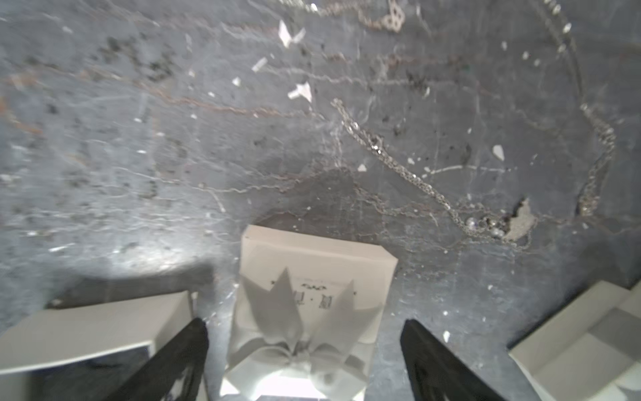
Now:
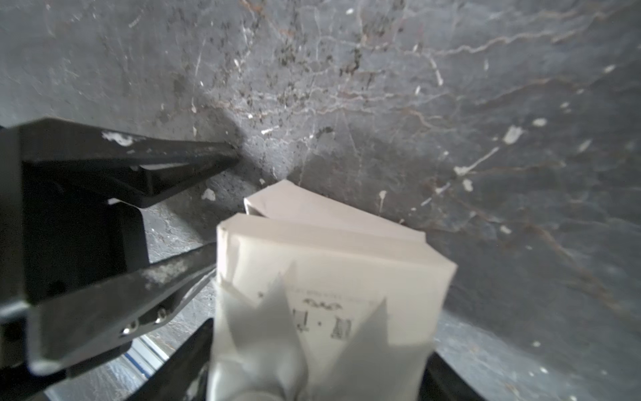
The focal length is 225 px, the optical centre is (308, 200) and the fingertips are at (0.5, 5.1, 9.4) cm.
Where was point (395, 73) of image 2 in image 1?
[188, 201]
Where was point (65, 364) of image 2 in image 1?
out of view
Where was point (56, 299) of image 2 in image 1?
out of view
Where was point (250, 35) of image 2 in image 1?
[26, 153]
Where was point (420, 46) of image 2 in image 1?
[203, 185]
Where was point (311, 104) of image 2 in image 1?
[112, 223]
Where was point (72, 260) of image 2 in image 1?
out of view
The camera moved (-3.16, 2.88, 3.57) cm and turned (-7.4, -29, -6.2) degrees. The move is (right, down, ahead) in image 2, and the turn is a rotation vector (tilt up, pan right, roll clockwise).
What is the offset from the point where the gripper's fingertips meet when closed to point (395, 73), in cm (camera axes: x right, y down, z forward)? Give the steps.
Match in image 1: (188, 201)
Lens distortion: small
Corrected for the turn = (188, 201) rotated by (7.4, 29, 6.2) degrees = (313, 167)
Shift in y = 167 - 73 = 94 px
Pixels from centre = 167 - 200 = -33 px
Depth = (focal length * move down - pixels from centre * move ahead) / shift = (225 * 2.88 - (-33) * 3.57) / 94 = (648 - (-117.81)) / 94 = 765.81 / 94 = 8.1 cm
Right of the camera: about 3.2 cm
Down from the camera: about -4.3 cm
Offset = (right, down, depth) - fingertips = (3.2, -4.3, 8.1) - (0.5, 5.1, 9.4) = (2.7, -9.4, -1.3) cm
Between the fingers? no
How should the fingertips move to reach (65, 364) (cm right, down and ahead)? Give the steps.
Match in image 1: out of view, so can't triangulate
Depth by eye: about 7.7 cm
Right of the camera: about -8.4 cm
Down from the camera: about 5.3 cm
Offset = (right, down, depth) - fingertips = (-8.4, 5.3, 7.7) - (0.5, 5.1, 9.4) = (-8.9, 0.2, -1.7) cm
Between the fingers? no
